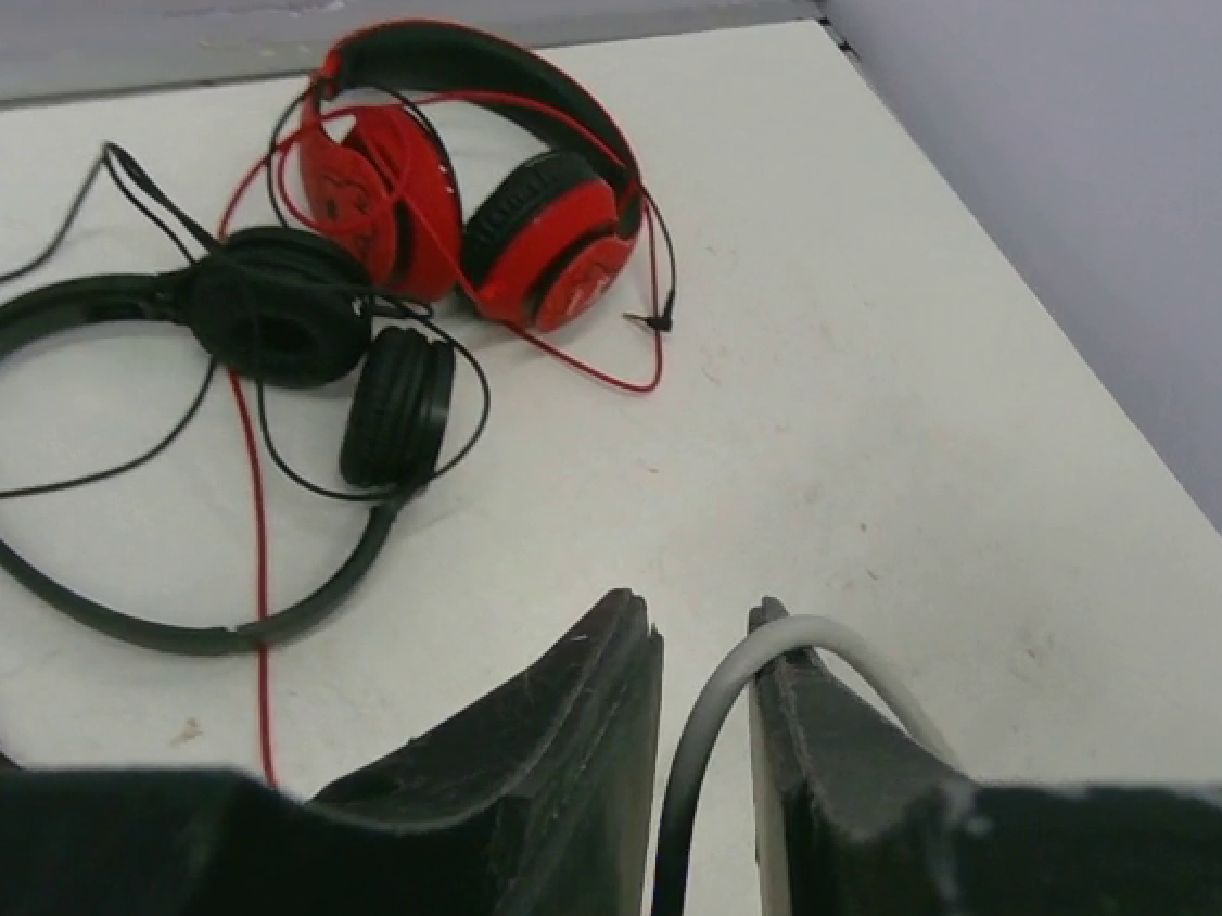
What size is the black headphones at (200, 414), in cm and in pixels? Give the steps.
Actual size ≈ 16.6 cm
Edge pixels: (39, 595), (344, 253)
Size in the image = sqrt((344 - 39)^2 + (595 - 253)^2) = 458 px
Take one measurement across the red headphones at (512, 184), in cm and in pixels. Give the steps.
Actual size ≈ 16.9 cm
Edge pixels: (305, 115), (638, 227)
Size in the image = sqrt((638 - 305)^2 + (227 - 115)^2) = 351 px
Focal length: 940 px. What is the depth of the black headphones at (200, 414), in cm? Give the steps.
Depth = focal length * actual size / size in the image = 940 * 16.6 / 458 = 34.1 cm
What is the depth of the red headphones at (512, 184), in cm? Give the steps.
Depth = focal length * actual size / size in the image = 940 * 16.9 / 351 = 45.3 cm
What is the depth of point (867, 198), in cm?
69.2
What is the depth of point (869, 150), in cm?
72.5
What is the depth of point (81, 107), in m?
0.421
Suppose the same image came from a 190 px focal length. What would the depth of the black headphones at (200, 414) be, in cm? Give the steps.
Depth = focal length * actual size / size in the image = 190 * 16.6 / 458 = 6.9 cm
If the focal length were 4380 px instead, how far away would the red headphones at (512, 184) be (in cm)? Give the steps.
Depth = focal length * actual size / size in the image = 4380 * 16.9 / 351 = 210.9 cm
